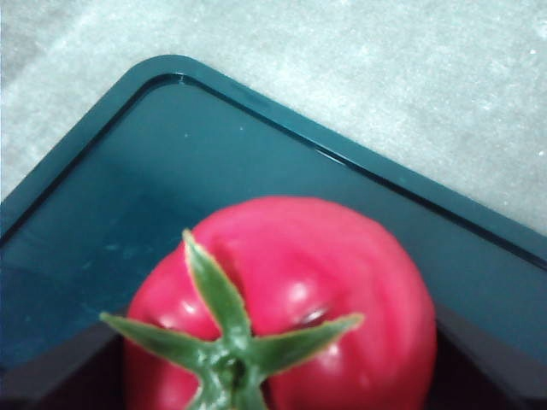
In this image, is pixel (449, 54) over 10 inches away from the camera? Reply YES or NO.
NO
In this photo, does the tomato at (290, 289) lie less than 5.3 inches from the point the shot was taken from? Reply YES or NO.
YES
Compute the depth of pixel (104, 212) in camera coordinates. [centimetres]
16.0 centimetres or so.
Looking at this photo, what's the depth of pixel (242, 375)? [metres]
That's 0.065 metres.
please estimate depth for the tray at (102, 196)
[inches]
Approximately 6.4 inches.
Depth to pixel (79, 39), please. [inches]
I'd say 7.9 inches.
